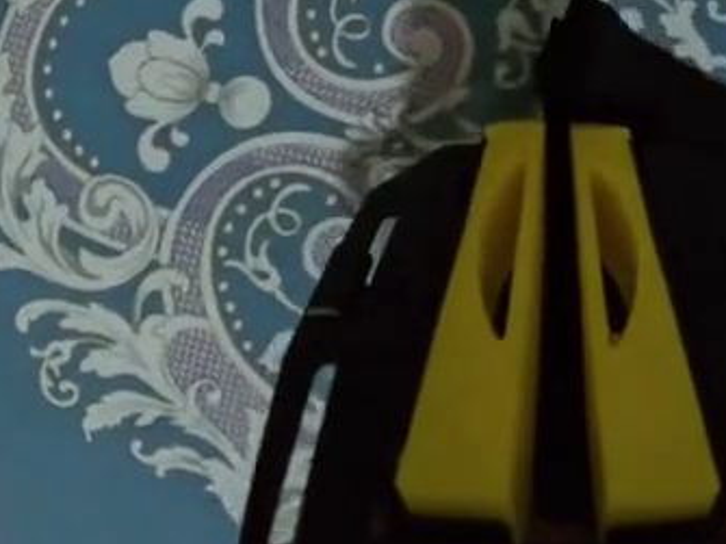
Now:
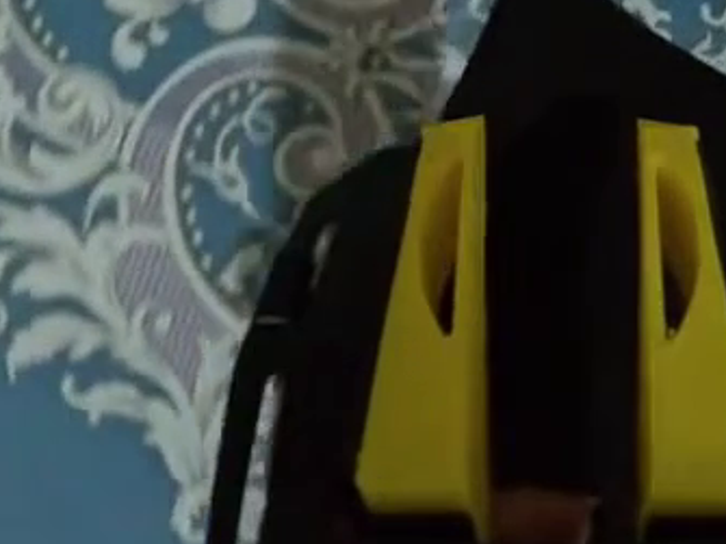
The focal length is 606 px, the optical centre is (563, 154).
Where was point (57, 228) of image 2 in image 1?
[112, 320]
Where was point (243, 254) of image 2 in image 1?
[280, 337]
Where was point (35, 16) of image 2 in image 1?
[64, 127]
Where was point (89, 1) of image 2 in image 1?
[111, 108]
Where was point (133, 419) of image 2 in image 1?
[195, 473]
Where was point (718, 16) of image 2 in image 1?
out of view
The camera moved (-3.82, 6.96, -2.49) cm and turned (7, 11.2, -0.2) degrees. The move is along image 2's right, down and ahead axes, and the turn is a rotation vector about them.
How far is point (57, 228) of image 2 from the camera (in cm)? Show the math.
In image 1: (112, 320)
Lens distortion: too large to triangulate
Estimated depth ≈ 19.7 cm
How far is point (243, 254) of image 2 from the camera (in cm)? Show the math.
In image 1: (280, 337)
Lens distortion: too large to triangulate
Estimated depth ≈ 23.5 cm
